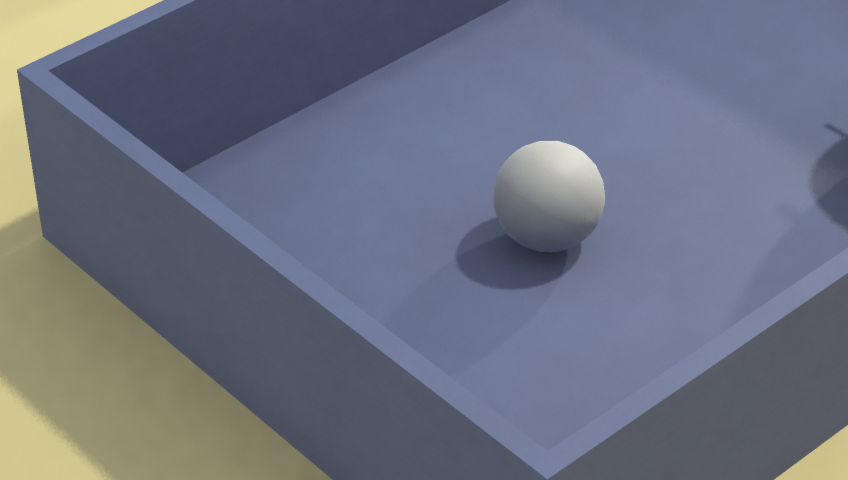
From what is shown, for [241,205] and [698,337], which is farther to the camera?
[241,205]

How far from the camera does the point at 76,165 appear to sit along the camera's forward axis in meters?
0.74

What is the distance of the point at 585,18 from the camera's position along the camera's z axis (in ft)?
2.94

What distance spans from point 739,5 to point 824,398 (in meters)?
0.25

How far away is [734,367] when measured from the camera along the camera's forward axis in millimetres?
644

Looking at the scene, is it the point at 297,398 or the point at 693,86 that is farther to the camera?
the point at 693,86

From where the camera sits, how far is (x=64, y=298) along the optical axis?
2.527 ft

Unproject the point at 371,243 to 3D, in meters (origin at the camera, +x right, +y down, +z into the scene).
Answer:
(-0.019, 0.001, 0.787)

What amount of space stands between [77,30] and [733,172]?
277 mm

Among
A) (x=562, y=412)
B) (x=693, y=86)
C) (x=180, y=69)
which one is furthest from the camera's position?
(x=693, y=86)

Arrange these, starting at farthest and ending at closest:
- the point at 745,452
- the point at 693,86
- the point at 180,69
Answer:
the point at 693,86, the point at 180,69, the point at 745,452

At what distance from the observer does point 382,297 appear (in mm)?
765

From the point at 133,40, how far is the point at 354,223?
104 mm

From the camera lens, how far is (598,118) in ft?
2.77

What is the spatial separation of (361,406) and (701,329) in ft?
0.48

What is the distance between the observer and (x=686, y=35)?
0.89m

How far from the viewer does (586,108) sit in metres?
0.85

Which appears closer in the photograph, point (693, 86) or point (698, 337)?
point (698, 337)

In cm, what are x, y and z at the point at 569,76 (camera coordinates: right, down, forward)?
(5.8, -6.5, 86.5)

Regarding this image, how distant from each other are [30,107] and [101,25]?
0.15m

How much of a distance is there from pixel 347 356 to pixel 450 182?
170 mm

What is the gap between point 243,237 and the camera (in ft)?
2.23

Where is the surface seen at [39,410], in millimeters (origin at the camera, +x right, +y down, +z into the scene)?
(-128, 57, 728)
